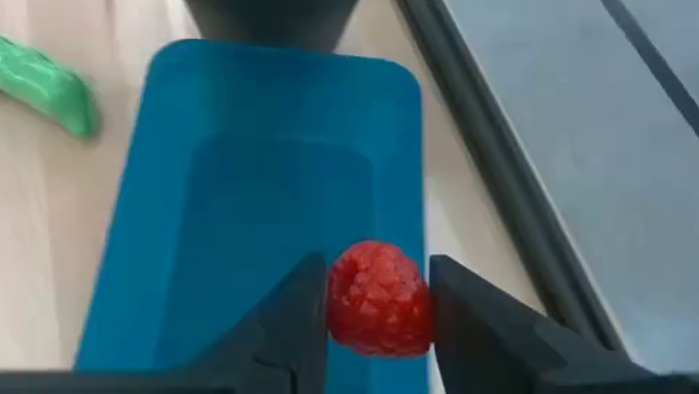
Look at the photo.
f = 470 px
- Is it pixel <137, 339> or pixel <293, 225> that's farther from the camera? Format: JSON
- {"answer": "pixel <293, 225>"}
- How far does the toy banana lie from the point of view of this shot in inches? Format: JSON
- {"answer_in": null}
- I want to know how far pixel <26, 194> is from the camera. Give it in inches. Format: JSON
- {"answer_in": 9.6}
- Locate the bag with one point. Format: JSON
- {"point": null}
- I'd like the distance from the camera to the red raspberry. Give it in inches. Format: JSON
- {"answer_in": 3.7}
